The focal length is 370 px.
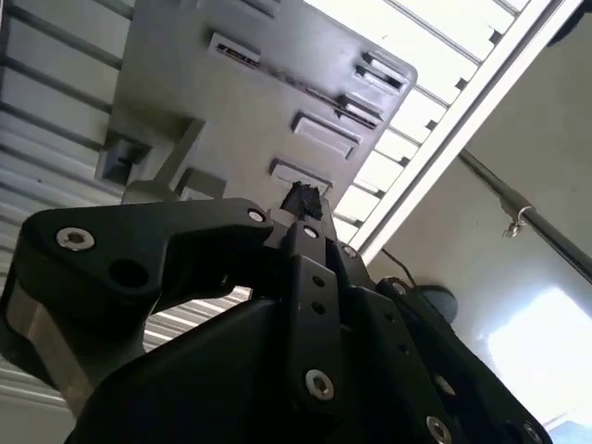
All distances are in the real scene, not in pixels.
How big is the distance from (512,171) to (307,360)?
142.4 cm

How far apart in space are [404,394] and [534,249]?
1690mm

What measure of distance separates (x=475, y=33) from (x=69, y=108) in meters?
0.340

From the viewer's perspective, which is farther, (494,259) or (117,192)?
(494,259)

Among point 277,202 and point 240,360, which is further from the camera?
point 277,202

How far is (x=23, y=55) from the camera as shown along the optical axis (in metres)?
0.284

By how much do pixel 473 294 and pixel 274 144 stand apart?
5.030 ft

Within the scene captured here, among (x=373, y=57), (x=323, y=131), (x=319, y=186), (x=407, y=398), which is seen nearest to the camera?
(x=407, y=398)

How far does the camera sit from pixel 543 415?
2166mm

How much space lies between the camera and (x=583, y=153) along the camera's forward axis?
1.234 metres

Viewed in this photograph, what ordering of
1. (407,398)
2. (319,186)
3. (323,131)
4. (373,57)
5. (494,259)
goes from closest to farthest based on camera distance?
(407,398) → (373,57) → (323,131) → (319,186) → (494,259)

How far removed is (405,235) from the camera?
4.513 ft

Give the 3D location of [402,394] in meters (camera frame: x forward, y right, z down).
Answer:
(0.068, 0.020, 0.032)

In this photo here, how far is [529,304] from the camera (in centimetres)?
164.8

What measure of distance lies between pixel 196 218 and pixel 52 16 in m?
0.281

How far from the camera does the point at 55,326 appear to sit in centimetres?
6.5

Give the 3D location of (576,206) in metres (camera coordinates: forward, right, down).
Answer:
(1.361, 1.059, -0.054)

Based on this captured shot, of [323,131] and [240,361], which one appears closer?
[240,361]

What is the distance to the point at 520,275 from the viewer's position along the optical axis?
1.540 metres

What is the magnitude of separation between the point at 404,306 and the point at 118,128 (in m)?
0.296

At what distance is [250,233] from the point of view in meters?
0.103

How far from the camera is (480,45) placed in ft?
0.959

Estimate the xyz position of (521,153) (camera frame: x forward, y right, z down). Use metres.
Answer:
(1.221, 0.762, -0.229)
